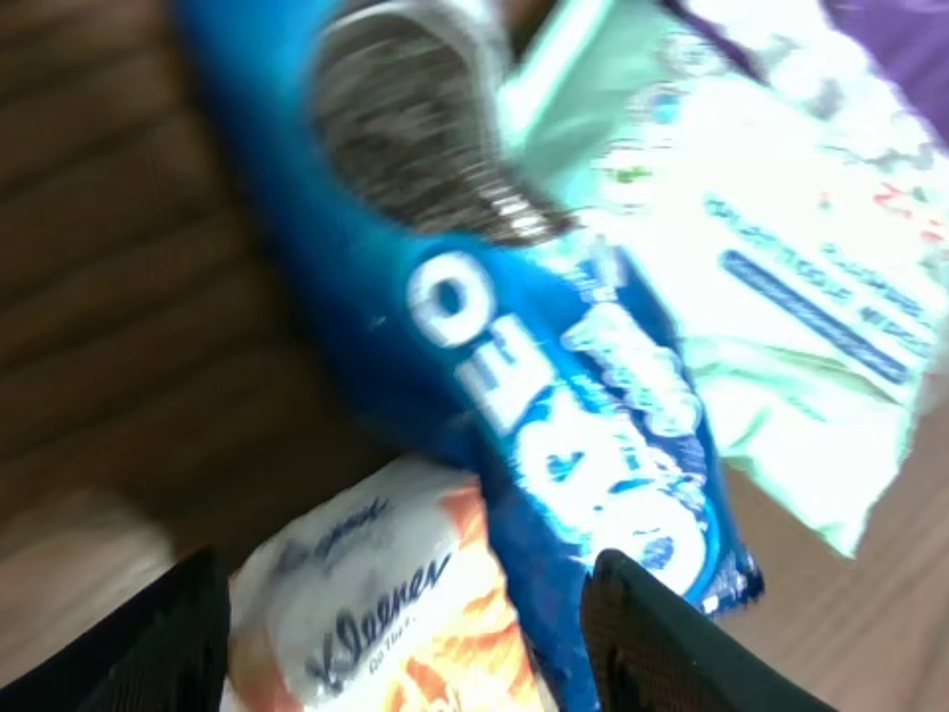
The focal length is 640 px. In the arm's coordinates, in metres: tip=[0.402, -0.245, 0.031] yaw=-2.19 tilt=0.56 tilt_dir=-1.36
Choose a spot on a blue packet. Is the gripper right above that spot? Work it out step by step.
Blue packet: at (489, 319)
Going straight down, the gripper lands at: (367, 556)
Offset right in the image ≈ 0.019 m
Offset up in the image ≈ 0.039 m
Image right, in the arm's axes = (cos(yaw), sin(yaw)) = (cos(-2.19), sin(-2.19)) = (-0.580, -0.814)
Image up, in the arm's axes = (-sin(yaw), cos(yaw)) = (0.814, -0.580)
Move = offset right × image right + offset up × image up = 0.019 × (-0.580, -0.814) + 0.039 × (0.814, -0.580) = (0.021, -0.038) m
Goal = tip + move = (0.402, -0.245) + (0.021, -0.038) = (0.423, -0.283) m
Length of the move = √(0.021² + (-0.038)²) = 0.043 m
Lined up (within 0.02 m)? 0.043 ≥ 0.02, so no
